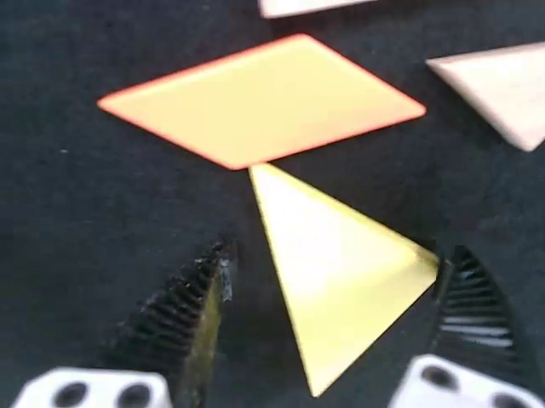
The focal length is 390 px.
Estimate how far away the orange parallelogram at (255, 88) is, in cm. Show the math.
Actual span ≈ 2.8 cm
Edge pixels: (244, 50), (276, 158)
Span in the image = √((276 - 244)² + (158 - 50)²) = 113 px
Depth = focal length · actual span / span in the image = 390 · 2.8 / 113 = 9.7 cm
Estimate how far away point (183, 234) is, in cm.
11.6
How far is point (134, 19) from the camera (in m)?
0.09
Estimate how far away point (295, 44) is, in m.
0.09
